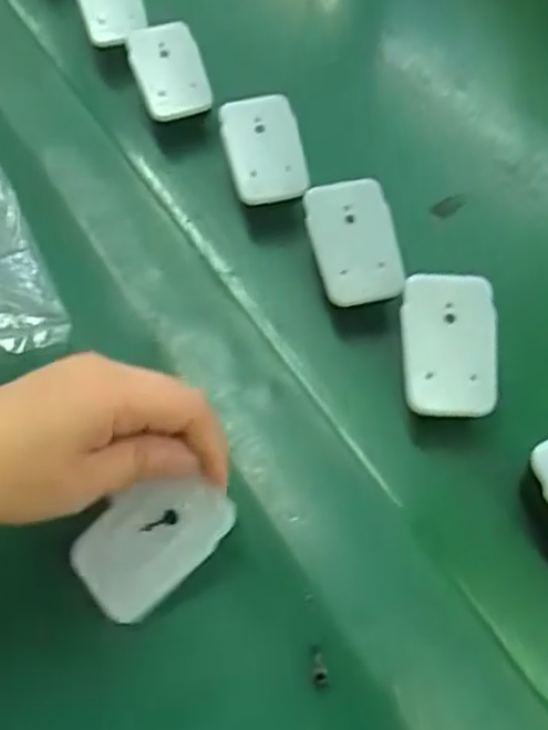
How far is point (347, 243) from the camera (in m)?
0.379
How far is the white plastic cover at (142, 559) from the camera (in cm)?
31.7
